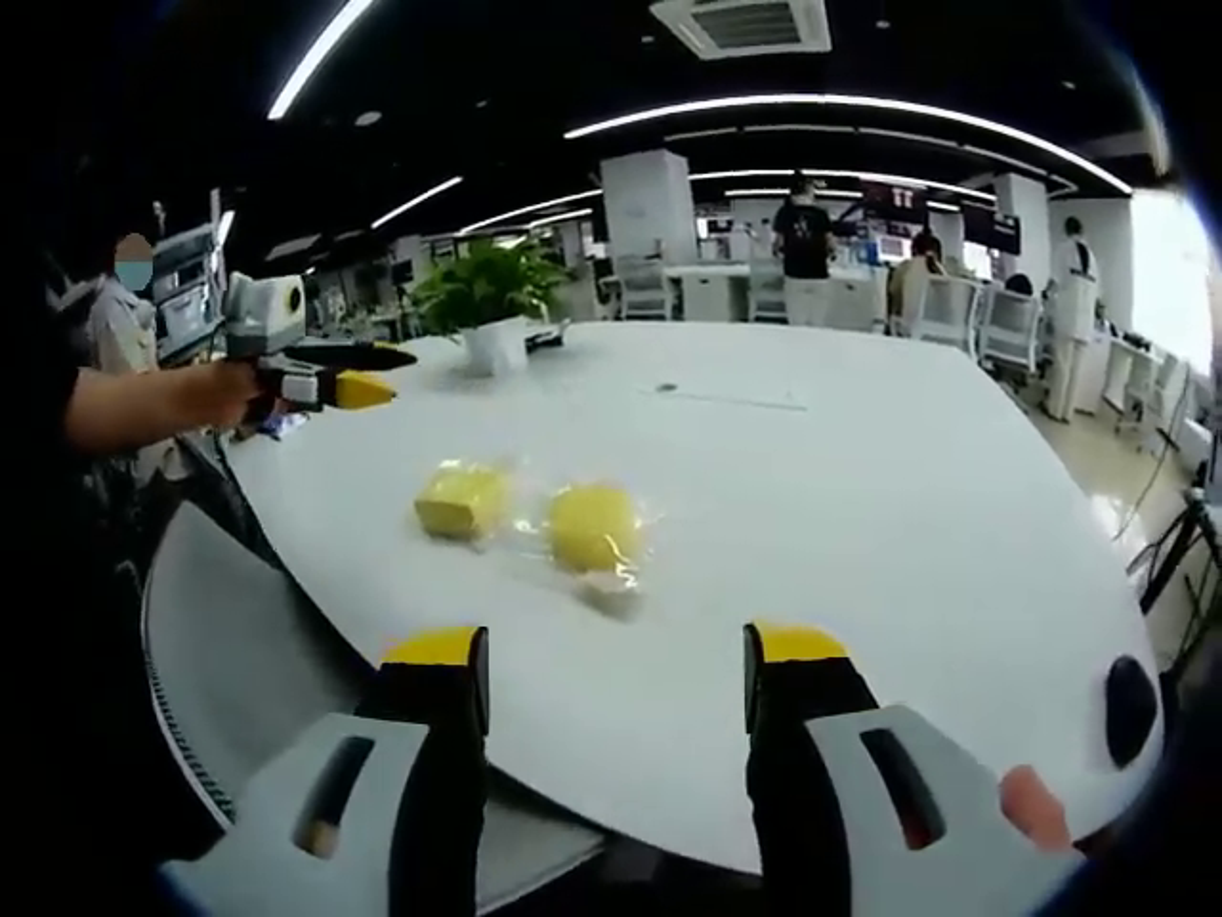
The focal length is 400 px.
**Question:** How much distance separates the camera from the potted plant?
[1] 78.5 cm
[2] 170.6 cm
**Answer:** [1]

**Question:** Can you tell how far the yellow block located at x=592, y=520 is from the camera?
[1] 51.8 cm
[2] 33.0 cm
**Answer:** [2]

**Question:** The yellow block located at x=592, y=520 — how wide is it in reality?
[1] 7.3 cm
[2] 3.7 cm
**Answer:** [1]

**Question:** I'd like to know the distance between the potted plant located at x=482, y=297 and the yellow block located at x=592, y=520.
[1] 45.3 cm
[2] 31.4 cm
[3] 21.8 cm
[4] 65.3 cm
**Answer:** [4]

